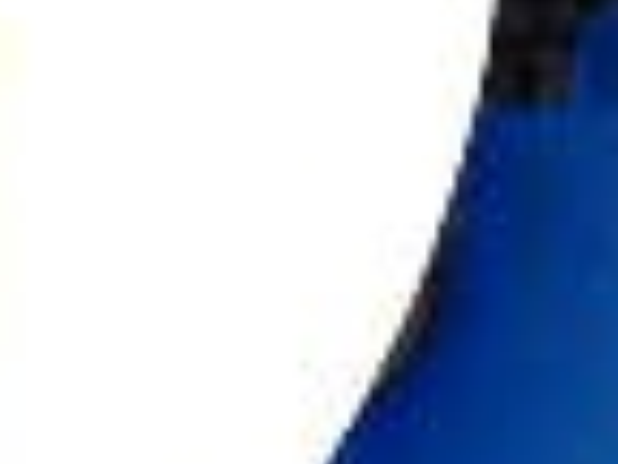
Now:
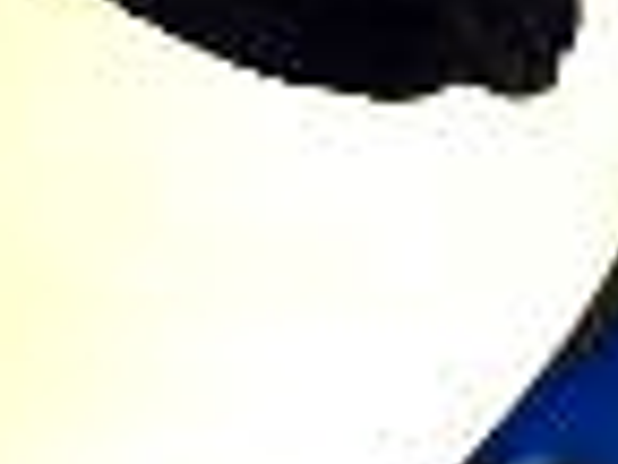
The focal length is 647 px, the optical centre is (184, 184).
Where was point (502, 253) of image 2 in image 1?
[257, 405]
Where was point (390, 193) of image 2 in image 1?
[131, 376]
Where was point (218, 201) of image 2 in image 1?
out of view
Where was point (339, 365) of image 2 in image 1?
out of view
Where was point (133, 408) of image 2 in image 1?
out of view
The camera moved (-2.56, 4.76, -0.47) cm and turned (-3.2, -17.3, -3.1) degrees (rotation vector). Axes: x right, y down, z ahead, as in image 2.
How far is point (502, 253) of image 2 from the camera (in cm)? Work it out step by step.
In image 1: (257, 405)
Lens distortion: too large to triangulate
Estimated depth ~ 22.5 cm
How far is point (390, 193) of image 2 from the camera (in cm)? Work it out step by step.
In image 1: (131, 376)
Lens distortion: small
Without the rotation = (131, 376) rotated by (3.2, 17.3, 3.1) degrees = (319, 342)
Disparity in y = 342 - 193 = 149 px
Pixels from centre = 342 - 184 = 158 px
Depth = (focal length * move down - pixels from centre * move ahead) / disparity = (647 * 4.76 - 158 * (-0.47)) / 149 = (3079.72 - (-74.26)) / 149 = 3153.98 / 149 = 21.2 cm
